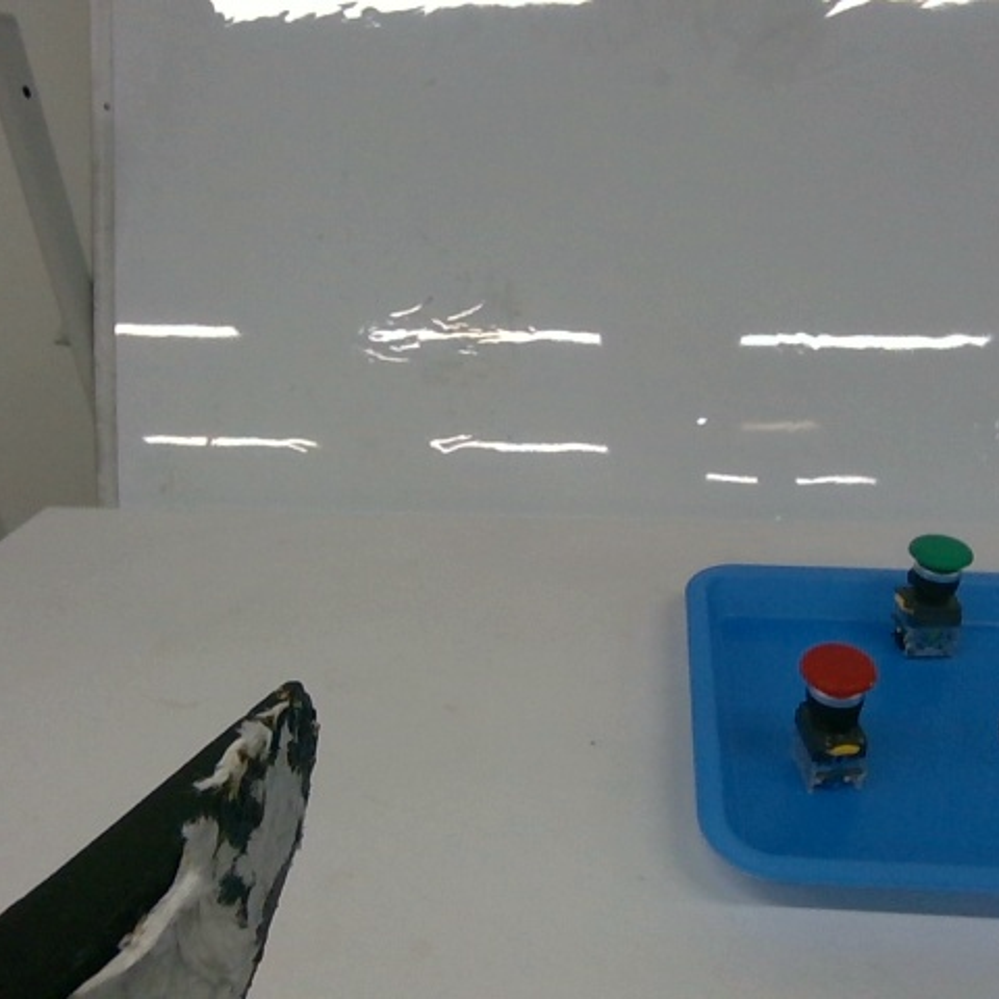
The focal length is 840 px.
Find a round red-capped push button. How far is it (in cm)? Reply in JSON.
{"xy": [835, 671], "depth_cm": 42.7}
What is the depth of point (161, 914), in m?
0.069
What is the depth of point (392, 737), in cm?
50.3
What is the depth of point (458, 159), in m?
0.709
